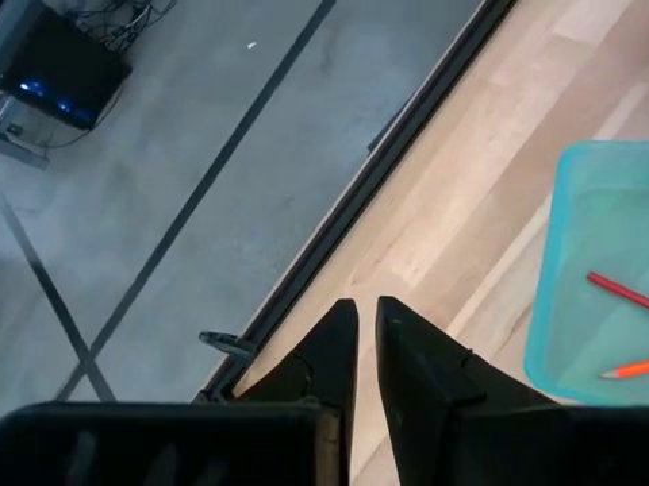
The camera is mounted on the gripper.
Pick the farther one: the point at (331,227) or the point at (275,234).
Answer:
point at (275,234)
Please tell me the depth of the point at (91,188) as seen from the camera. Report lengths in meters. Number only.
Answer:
2.37
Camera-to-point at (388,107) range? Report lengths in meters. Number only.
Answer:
1.57
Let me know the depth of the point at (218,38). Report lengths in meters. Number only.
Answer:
2.20
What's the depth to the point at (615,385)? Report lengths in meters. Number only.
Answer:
0.33
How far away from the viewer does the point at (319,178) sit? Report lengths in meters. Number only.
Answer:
1.62
